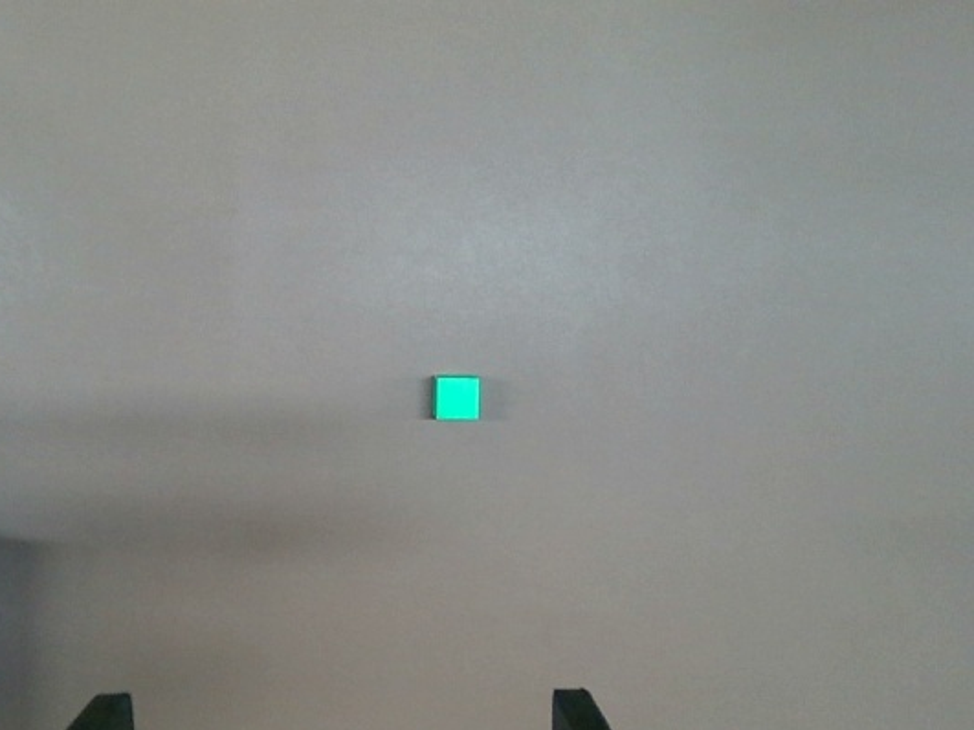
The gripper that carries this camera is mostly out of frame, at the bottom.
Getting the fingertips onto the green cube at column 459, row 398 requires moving 0.072 meters right, 0.046 meters up and 0.441 meters forward.
